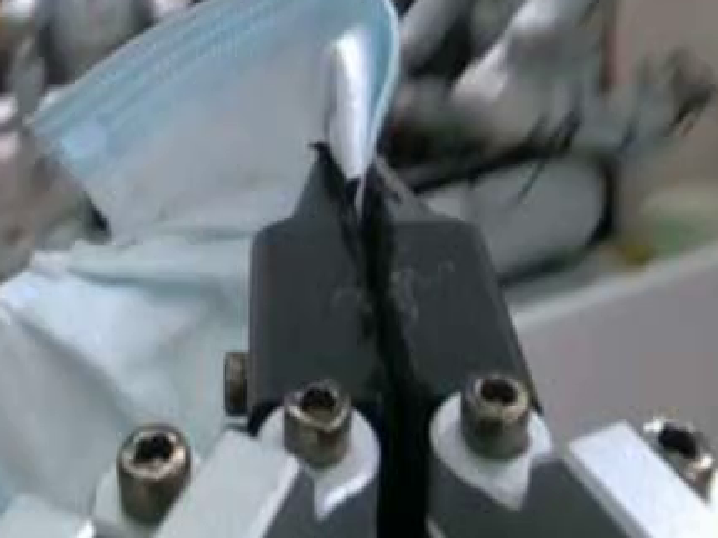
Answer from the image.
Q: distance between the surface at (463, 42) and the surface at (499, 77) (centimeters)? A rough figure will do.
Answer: roughly 52 cm
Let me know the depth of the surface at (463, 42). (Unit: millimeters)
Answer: 1878 mm or so.
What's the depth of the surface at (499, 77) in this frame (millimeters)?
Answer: It's 1380 mm away.
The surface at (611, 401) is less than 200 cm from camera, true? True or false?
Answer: true
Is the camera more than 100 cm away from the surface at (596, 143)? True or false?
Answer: true
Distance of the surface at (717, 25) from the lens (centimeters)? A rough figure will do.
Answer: 220 cm.
